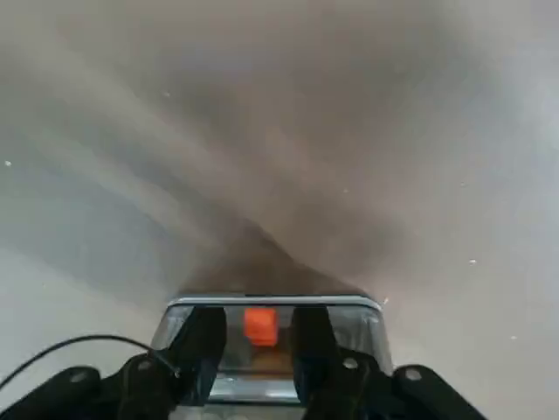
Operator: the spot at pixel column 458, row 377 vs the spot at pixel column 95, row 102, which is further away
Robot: spot at pixel column 458, row 377
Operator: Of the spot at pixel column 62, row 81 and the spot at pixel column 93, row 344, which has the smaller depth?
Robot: spot at pixel column 62, row 81
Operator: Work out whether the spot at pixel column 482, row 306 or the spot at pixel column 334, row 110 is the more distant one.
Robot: spot at pixel column 482, row 306
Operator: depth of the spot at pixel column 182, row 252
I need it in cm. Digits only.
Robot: 18.1
